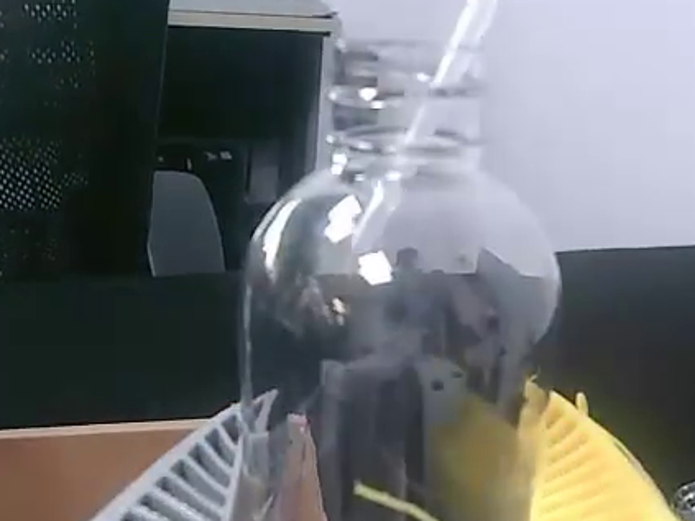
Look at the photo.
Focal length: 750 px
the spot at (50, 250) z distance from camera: 0.533 m
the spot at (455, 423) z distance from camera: 0.094 m
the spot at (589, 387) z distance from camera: 0.418 m
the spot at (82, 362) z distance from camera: 0.408 m
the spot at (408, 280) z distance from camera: 0.091 m
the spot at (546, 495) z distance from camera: 0.098 m
